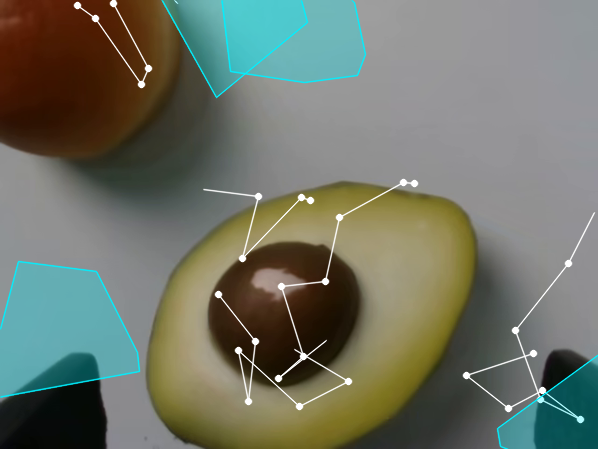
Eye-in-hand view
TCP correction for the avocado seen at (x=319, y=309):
0.002 m to the right / 0.003 m up
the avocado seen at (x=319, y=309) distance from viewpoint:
0.136 m
